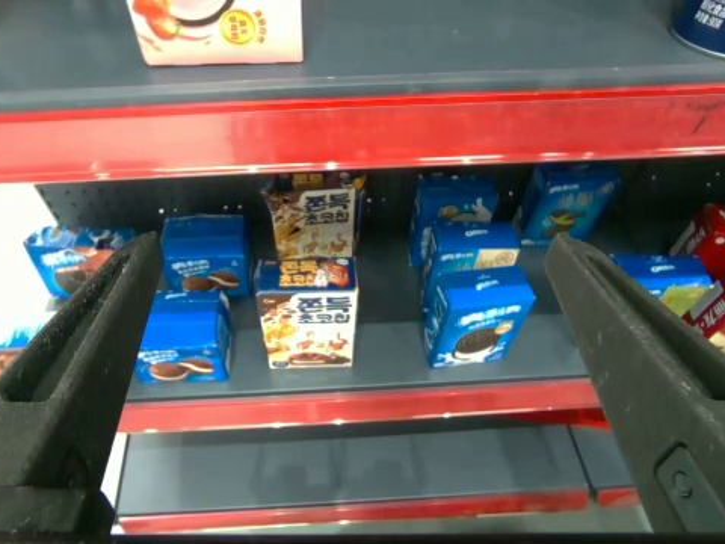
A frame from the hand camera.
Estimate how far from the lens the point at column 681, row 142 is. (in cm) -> ~31.4 centimetres
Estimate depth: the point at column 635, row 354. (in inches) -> ~3.8 inches
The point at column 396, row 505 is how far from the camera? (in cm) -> ~86.5 centimetres
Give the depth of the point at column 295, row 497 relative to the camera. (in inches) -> ~33.2 inches
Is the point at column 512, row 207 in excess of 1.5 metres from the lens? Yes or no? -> No
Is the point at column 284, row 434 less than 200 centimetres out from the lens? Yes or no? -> Yes
